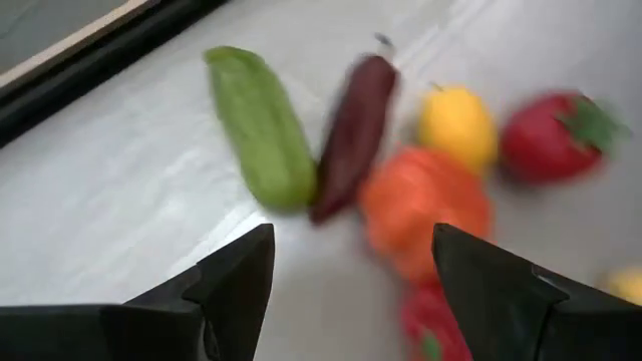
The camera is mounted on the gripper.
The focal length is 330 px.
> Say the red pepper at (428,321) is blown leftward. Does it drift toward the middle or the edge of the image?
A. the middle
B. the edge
A
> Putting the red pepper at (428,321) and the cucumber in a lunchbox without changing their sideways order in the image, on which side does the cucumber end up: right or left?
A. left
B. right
A
